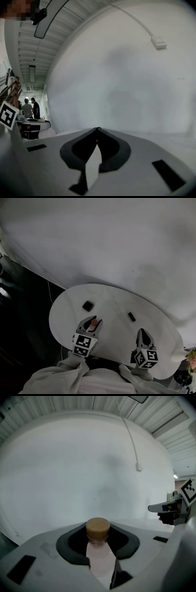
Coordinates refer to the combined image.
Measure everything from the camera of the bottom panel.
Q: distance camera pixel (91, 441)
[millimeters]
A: 439
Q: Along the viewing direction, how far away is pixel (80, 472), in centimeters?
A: 43.7
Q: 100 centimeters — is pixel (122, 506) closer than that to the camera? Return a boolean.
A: true
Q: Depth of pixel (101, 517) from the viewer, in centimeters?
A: 48.9
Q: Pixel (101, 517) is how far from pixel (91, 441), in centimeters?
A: 72.1
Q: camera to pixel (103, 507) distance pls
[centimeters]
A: 49.0
